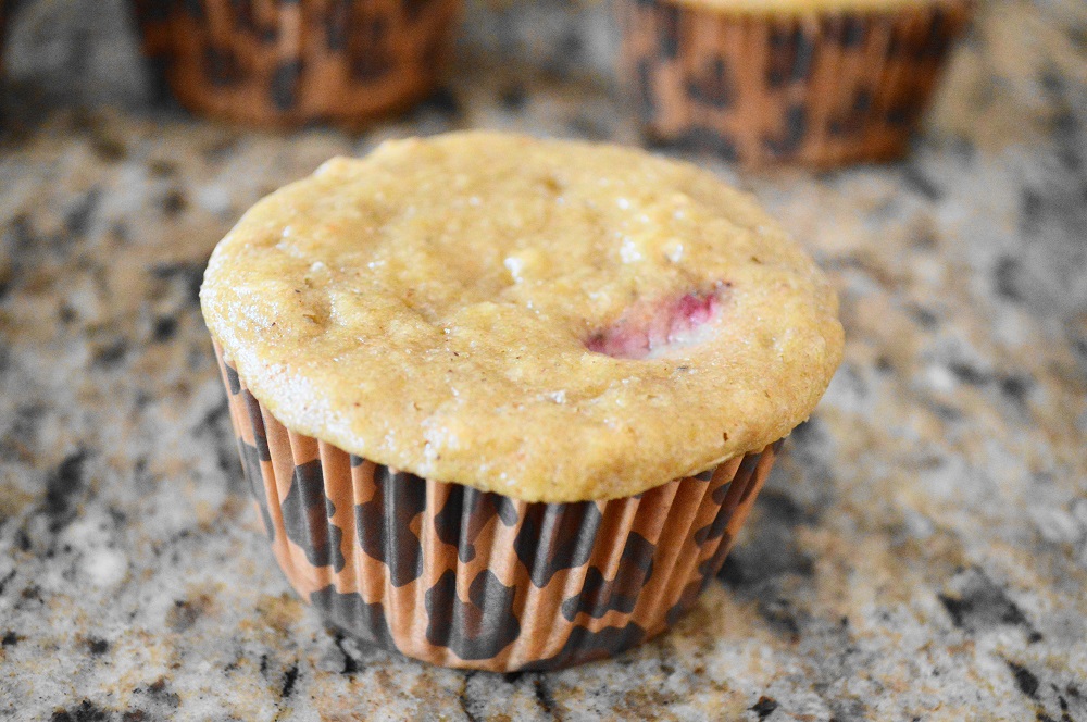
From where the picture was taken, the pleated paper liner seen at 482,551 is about 17.1 cm away.
